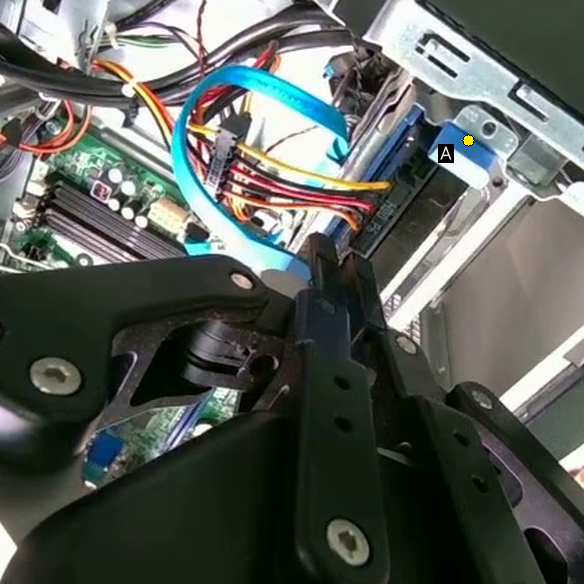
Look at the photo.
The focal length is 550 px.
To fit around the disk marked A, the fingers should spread 1.1 cm.
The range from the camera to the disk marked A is 14.5 cm.
